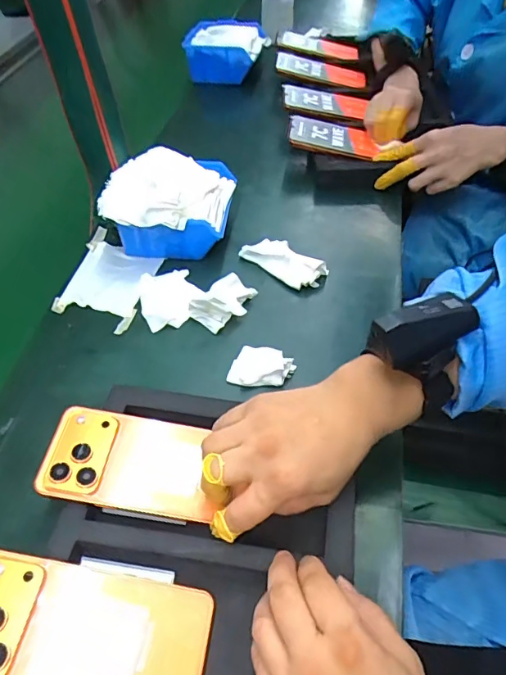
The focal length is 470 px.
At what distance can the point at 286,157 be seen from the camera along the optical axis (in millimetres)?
727

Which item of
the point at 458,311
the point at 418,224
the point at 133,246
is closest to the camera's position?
the point at 458,311

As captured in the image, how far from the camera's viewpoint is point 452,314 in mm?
311

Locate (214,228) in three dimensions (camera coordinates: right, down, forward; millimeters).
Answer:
(-44, -123, 535)

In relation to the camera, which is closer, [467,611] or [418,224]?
[467,611]

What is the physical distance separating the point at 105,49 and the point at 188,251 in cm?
200.7

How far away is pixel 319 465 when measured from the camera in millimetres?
320

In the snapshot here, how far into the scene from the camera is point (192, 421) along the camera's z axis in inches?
16.25

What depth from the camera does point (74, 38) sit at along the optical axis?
1.521 ft

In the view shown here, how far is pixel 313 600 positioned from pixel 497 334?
206 millimetres

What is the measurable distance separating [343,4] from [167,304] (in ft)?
3.983

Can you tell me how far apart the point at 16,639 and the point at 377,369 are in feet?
0.967

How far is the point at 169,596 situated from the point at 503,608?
0.303 metres

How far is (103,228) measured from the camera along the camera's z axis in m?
0.604

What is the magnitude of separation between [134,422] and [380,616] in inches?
9.14

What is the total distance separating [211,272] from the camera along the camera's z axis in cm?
57.1

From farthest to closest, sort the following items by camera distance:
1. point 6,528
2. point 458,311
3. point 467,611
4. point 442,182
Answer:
point 442,182
point 467,611
point 6,528
point 458,311

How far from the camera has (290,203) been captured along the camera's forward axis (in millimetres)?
667

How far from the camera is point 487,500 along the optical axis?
2.058 ft

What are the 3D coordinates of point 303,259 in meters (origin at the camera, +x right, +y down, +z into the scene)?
(0.058, -0.090, 0.548)

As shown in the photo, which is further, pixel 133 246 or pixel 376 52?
pixel 376 52

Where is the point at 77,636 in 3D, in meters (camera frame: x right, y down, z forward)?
(-0.113, 0.193, 0.306)

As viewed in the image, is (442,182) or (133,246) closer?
(133,246)
